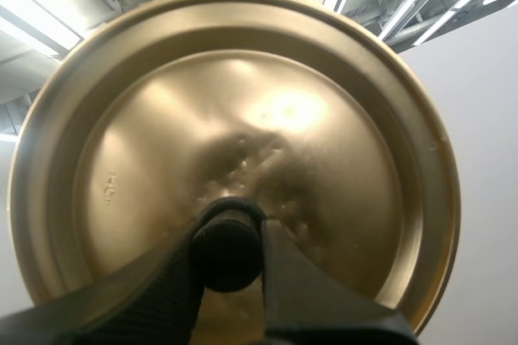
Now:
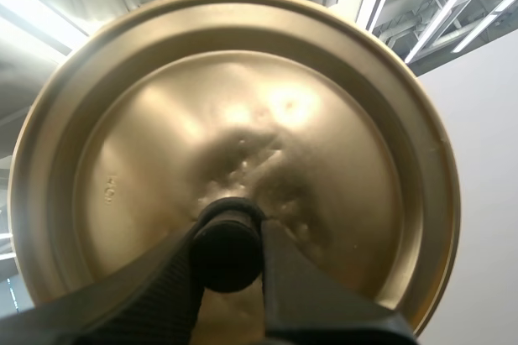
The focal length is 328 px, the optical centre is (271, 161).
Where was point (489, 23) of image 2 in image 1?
[448, 20]
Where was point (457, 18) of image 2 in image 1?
[419, 12]
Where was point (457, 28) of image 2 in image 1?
[419, 21]
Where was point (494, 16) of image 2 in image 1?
[453, 12]
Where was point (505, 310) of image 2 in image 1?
[452, 299]
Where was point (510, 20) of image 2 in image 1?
[465, 18]
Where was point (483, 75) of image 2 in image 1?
[445, 64]
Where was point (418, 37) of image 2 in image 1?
[382, 27]
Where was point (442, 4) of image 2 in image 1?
out of view
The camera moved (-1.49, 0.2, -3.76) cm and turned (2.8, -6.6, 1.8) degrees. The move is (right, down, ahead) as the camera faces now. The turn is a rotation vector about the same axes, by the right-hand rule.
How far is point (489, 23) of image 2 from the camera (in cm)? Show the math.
Match in image 1: (448, 20)
Lens distortion: small
Without the rotation = (448, 20) rotated by (-2.8, 6.6, -1.8) degrees = (491, 23)
Parallax in x = 491 - 489 = 2 px, too small to triangulate
Depth by eye ≈ 479.1 cm
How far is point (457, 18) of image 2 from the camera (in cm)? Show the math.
Match in image 1: (419, 12)
Lens distortion: small
Without the rotation = (419, 12) rotated by (-2.8, 6.6, -1.8) degrees = (458, 17)
Parallax in x = 458 - 457 = 1 px, too small to triangulate
Depth by eye ≈ 489.5 cm
